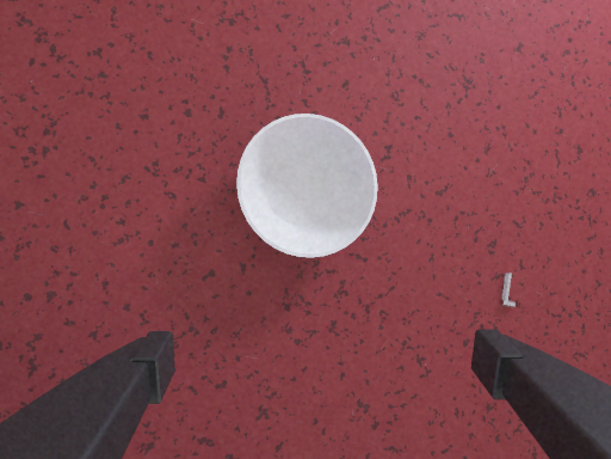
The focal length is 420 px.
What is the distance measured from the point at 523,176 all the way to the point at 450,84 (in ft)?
0.42

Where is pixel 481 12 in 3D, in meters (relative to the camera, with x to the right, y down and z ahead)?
(0.190, -0.234, 0.448)

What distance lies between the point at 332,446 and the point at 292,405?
0.180ft

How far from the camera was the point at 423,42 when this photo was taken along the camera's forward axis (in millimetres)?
430

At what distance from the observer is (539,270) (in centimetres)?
44.8

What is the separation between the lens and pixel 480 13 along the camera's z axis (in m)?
0.45

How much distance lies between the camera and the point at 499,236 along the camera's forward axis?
1.439 ft

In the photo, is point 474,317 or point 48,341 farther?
point 474,317

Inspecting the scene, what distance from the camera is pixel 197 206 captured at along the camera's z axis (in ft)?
1.22

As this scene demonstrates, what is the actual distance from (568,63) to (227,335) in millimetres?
474

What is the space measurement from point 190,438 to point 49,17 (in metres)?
0.38

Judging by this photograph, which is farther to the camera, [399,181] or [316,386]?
[399,181]

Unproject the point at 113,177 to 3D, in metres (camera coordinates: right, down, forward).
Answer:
(-0.165, -0.045, 0.357)

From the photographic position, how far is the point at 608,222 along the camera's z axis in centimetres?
47.1

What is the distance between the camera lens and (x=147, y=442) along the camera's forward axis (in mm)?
352

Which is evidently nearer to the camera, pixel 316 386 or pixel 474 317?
pixel 316 386

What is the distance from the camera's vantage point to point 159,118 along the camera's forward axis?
36.8 cm
